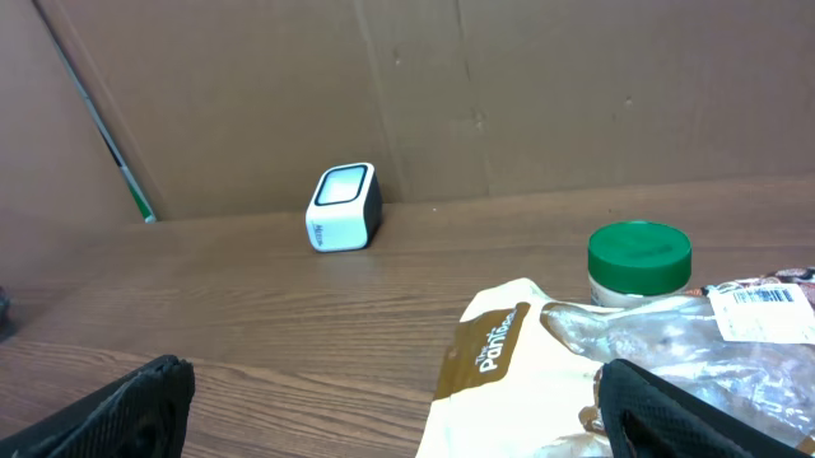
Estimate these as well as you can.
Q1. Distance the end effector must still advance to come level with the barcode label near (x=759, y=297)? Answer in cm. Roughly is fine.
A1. 12 centimetres

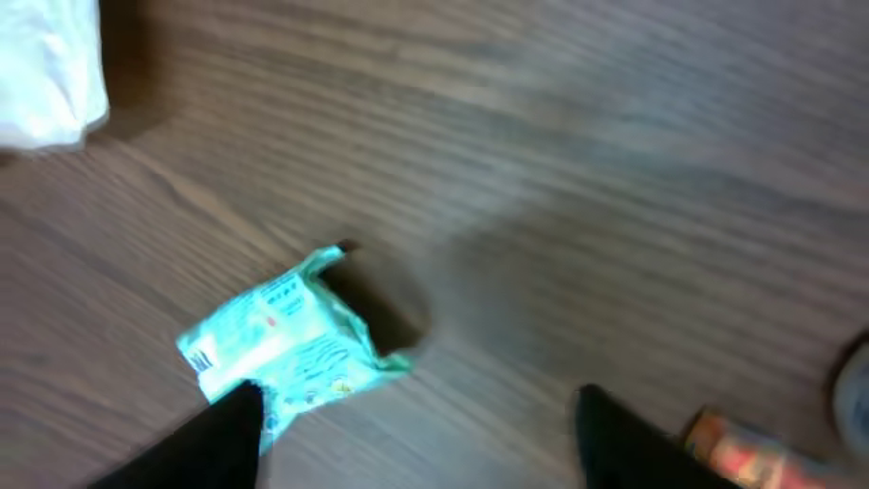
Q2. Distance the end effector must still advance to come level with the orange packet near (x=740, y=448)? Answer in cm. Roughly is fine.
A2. 5 centimetres

